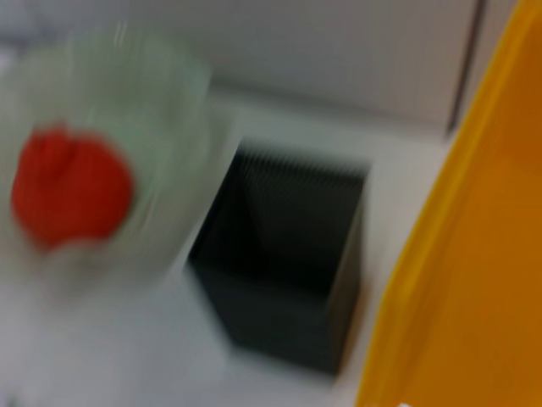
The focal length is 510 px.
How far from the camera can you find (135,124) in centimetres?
43.3

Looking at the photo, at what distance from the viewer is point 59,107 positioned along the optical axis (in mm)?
443

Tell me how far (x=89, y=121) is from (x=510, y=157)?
33.8 cm

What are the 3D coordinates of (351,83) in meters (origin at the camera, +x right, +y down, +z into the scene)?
(0.059, -0.095, 0.404)

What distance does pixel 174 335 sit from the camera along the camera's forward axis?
1.114ft

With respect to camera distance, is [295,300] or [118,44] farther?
[118,44]

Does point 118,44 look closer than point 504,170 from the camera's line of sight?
No

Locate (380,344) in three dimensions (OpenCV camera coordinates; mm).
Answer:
(45, 60, 222)

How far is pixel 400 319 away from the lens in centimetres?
21.1

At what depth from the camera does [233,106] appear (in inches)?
17.28

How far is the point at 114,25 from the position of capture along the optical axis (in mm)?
429

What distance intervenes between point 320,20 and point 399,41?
6.1 centimetres

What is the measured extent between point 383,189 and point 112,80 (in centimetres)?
24.7

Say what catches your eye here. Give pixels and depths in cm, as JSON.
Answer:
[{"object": "white desk", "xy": [102, 347], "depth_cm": 34.3}, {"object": "yellow trash can", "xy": [465, 280], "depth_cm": 32.5}, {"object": "pale green fruit plate", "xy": [160, 93], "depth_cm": 42.6}, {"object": "black pen holder", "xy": [284, 271], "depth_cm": 34.4}, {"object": "orange", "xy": [73, 188], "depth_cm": 34.7}]

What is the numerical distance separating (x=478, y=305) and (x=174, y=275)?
0.202 metres

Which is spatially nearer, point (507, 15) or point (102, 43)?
point (507, 15)

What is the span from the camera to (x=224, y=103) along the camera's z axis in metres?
0.443

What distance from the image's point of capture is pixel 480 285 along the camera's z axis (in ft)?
1.056
